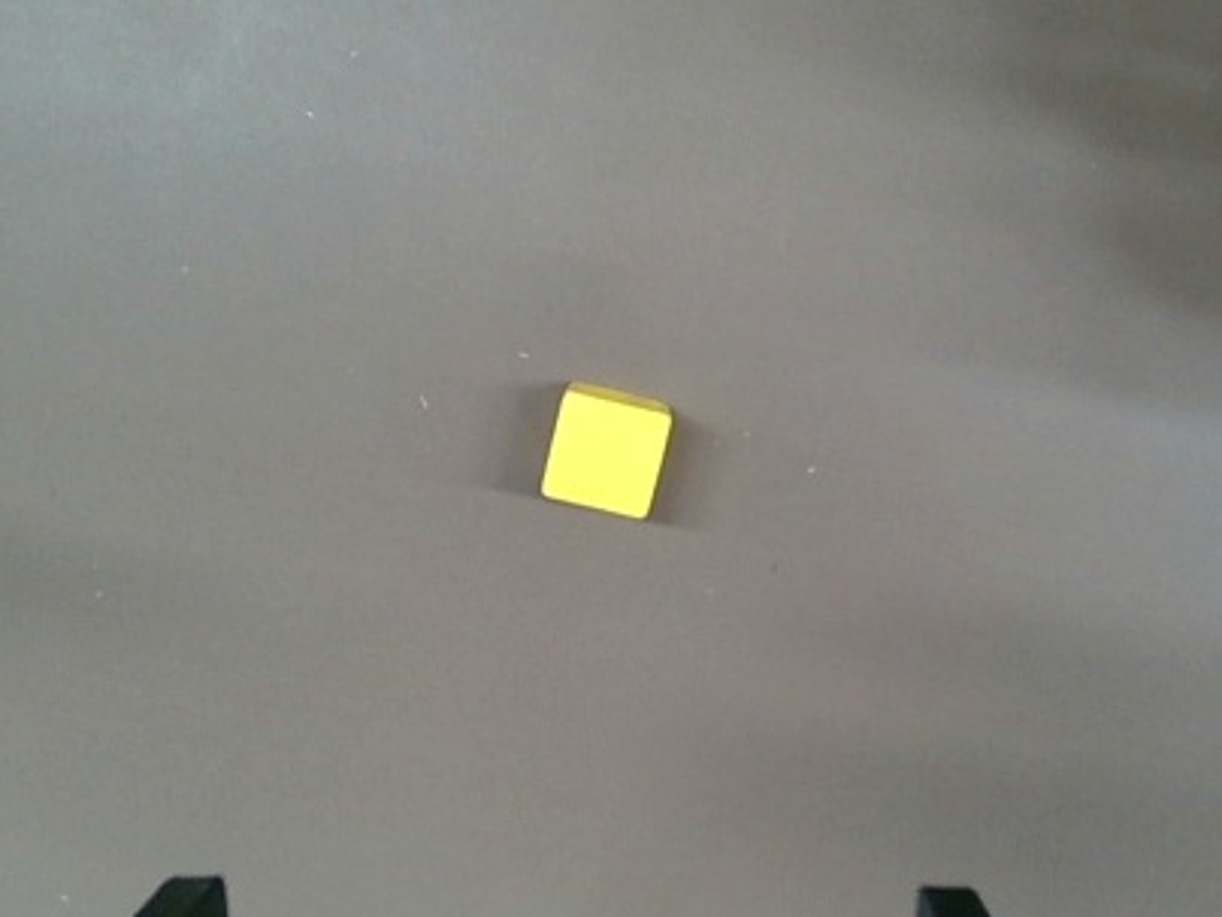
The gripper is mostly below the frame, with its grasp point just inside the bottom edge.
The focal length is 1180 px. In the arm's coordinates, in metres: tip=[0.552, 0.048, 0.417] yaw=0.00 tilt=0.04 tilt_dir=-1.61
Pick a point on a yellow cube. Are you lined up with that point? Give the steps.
Yellow cube: at (609, 455)
Going straight down, the gripper lands at: (630, 494)
Gap right in the picture: about -0.009 m
Gap up in the picture: about 0.018 m
Picture right, in the arm's axes = (cos(yaw), sin(yaw)) = (cos(0.00), sin(0.00)) = (1.000, 0.000)
Picture up, in the arm's axes = (-sin(yaw), cos(yaw)) = (0.000, 1.000)
Move = gap right * picture right + gap up * picture up = -0.009 * (1.000, 0.000) + 0.018 * (0.000, 1.000) = (-0.009, 0.018) m
Goal = tip + move = (0.552, 0.048) + (-0.009, 0.018) = (0.543, 0.066) m
Distance to move = sqrt((-0.009)^2 + 0.018^2) = 0.02012 m
Lined up (within 0.02 m)? 0.02012 >= 0.02, so no
